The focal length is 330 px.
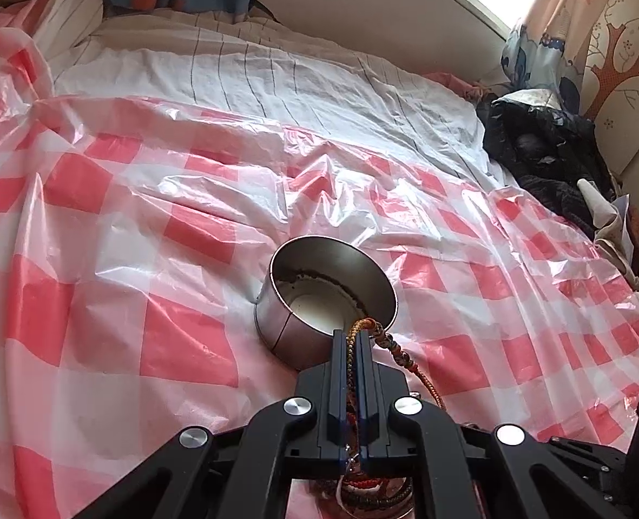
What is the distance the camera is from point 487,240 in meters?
0.443

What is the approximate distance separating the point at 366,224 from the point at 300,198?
76 mm

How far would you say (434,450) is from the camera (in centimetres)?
6.0

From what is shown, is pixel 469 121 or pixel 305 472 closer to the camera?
pixel 305 472

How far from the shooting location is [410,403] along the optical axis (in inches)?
3.05

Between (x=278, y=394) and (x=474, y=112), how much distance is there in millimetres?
1095

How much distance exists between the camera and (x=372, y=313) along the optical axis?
0.263m

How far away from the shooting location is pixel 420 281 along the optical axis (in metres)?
0.327

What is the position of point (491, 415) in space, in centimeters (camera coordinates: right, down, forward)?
(15.0, 14.0, 24.4)

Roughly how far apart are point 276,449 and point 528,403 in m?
0.301

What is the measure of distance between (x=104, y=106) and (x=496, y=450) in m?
0.435

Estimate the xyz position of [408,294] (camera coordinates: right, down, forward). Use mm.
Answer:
(85, 34, 310)

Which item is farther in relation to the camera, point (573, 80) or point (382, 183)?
point (573, 80)

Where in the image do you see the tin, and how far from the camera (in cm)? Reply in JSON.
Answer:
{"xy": [293, 332], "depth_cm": 21.1}

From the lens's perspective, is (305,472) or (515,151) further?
(515,151)

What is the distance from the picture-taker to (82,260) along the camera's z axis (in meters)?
0.175

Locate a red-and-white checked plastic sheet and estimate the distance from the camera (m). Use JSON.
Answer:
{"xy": [77, 283], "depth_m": 0.167}

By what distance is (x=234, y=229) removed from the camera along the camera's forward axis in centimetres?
27.6

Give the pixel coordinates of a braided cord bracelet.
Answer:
[401,359]

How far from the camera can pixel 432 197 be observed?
487 mm
